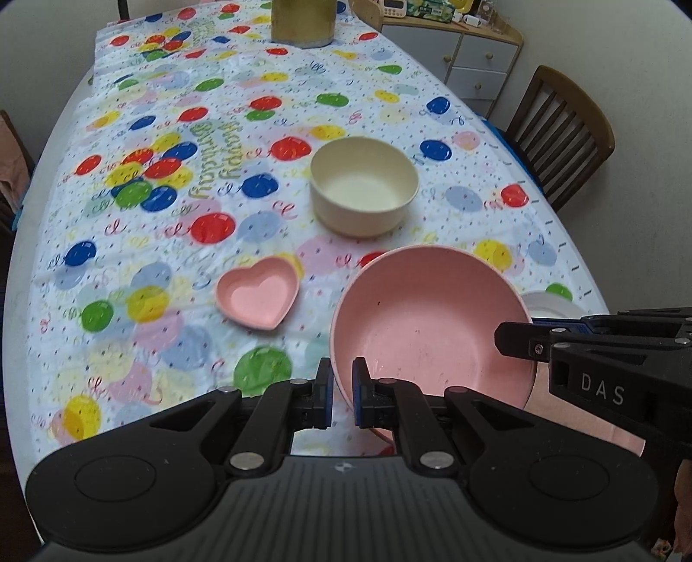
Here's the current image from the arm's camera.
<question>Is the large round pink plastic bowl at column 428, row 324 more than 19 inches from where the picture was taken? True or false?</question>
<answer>false</answer>
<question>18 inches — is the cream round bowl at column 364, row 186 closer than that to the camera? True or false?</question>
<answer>true</answer>
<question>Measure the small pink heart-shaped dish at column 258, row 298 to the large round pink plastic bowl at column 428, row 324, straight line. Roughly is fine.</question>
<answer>6 inches</answer>
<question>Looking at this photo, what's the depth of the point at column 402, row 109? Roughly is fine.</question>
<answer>18 inches</answer>
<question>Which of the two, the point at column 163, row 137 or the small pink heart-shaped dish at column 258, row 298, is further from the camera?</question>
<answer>the point at column 163, row 137</answer>
